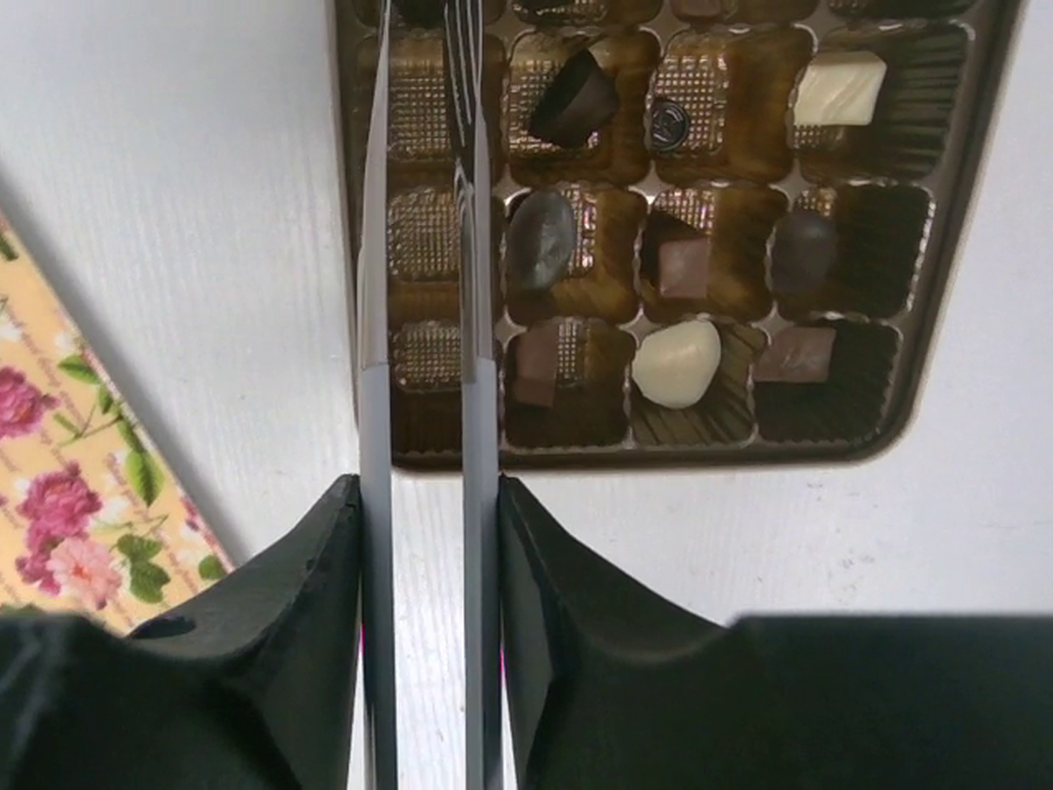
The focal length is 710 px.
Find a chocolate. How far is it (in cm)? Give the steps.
Position in the image: (579, 102)
Opposite edges: (550, 86), (605, 123)
Size in pixels = √((605 - 550)² + (123 - 86)²) = 66 px
Actual size ≈ 2.1 cm
Distance = focal length · actual size / size in pixels = 710 · 2.1 / 66 = 22.6 cm
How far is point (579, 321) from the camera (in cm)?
25.7
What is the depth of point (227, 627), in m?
0.071
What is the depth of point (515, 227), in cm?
23.9
